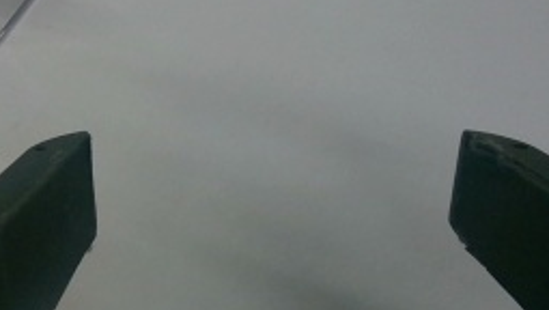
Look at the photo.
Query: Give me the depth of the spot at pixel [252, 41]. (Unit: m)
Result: About 0.182 metres.
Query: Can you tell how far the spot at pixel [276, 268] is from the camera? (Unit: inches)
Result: About 5.7 inches.
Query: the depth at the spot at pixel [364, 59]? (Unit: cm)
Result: About 17.8 centimetres.
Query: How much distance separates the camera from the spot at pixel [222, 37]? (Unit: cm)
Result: About 18.3 centimetres.
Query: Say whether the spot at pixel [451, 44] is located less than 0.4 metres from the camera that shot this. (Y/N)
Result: Y.
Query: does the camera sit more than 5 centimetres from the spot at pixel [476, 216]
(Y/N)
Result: Y.
